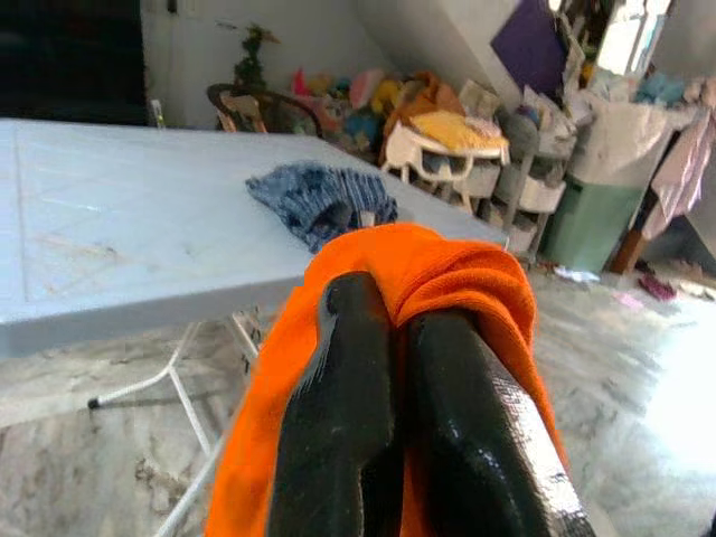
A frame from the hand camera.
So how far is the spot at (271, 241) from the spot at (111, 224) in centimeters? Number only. 22.4
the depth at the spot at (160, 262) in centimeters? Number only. 57.8
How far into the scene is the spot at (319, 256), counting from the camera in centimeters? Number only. 12.8
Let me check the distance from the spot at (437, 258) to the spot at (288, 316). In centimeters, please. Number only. 5.6
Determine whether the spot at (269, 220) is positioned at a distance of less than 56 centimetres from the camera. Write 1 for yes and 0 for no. 0
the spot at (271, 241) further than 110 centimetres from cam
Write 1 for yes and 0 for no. 0
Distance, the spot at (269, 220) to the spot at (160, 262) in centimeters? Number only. 21.4
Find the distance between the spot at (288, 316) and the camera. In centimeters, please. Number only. 12.1
